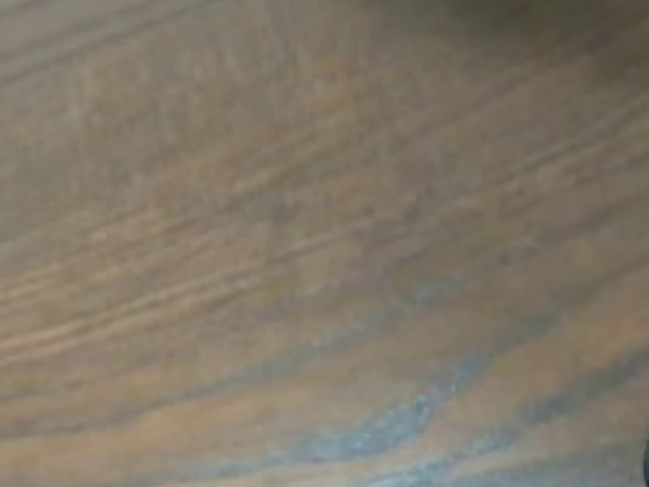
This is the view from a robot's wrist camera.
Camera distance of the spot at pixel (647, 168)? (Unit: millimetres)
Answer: 254 millimetres
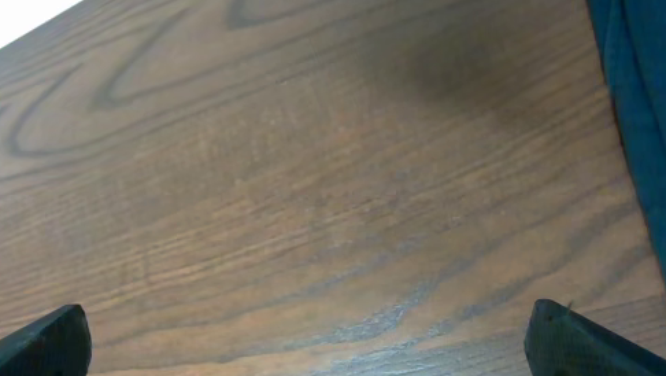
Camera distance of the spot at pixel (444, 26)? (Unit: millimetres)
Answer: 280 millimetres
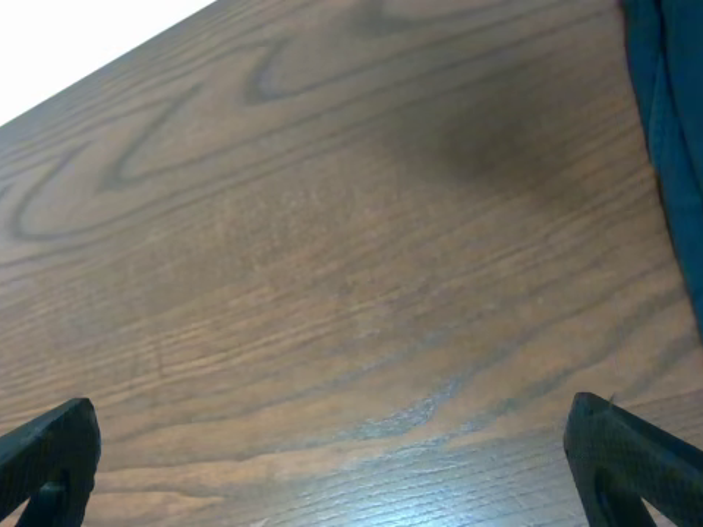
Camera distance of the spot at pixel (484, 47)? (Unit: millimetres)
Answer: 285 millimetres
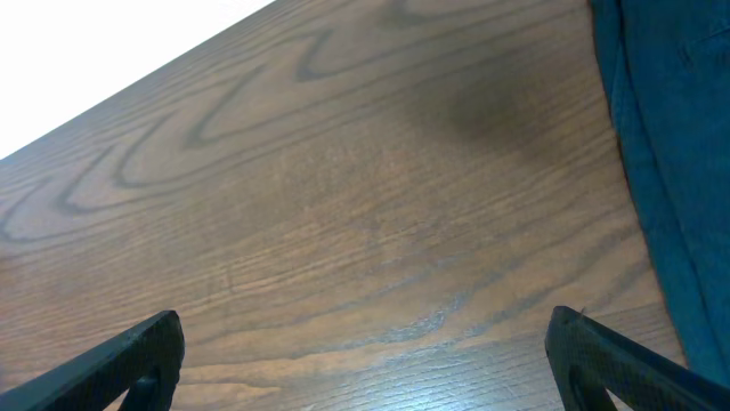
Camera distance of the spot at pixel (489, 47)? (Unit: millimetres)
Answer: 279 millimetres
